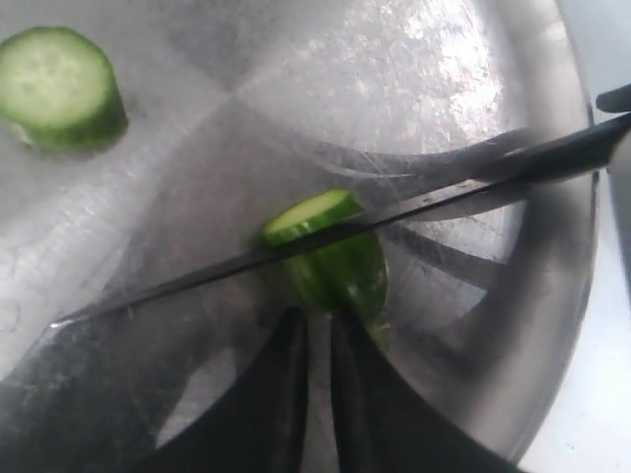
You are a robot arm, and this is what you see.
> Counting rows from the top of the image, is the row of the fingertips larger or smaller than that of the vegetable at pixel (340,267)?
larger
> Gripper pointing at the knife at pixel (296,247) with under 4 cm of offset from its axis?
yes
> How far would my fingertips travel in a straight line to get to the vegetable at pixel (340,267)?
2.0 cm
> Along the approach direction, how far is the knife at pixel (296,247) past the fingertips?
0.7 cm
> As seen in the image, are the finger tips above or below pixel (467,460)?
above
